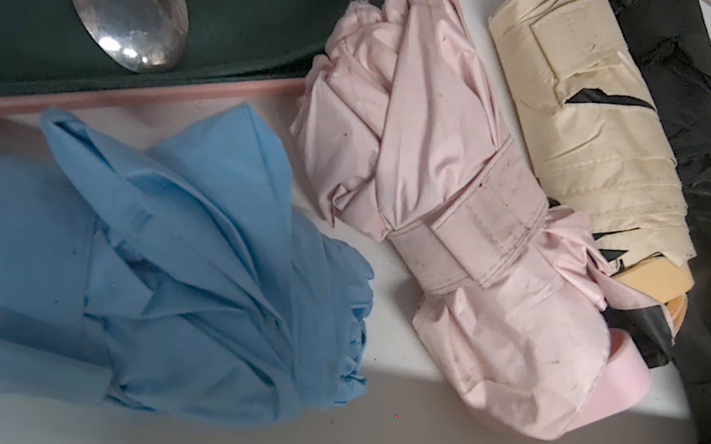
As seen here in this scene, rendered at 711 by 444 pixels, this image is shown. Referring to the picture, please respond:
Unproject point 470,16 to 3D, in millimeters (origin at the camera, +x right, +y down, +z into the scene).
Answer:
(65, -105, 305)

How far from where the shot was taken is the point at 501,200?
19.4 centimetres

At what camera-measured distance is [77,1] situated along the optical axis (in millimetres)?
199

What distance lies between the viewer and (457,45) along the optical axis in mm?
190

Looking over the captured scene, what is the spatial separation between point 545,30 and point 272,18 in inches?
5.33

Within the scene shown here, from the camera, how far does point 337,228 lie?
226 mm

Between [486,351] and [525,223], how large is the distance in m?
0.05

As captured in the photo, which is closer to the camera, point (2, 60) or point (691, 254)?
point (2, 60)

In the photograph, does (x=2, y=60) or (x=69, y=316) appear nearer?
(x=69, y=316)

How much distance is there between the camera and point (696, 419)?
28.4 cm

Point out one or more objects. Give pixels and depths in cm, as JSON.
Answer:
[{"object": "light blue umbrella", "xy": [58, 264], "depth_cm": 13.5}]

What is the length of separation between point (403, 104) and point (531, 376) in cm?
10.6

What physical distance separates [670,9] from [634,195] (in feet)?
0.42

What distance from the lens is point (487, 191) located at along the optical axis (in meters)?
0.19

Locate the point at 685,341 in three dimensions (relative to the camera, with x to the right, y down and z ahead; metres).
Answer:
(0.186, 0.063, 0.278)

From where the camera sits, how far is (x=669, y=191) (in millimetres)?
264

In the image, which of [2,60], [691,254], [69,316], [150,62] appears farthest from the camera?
[691,254]

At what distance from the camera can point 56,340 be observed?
12.8 cm
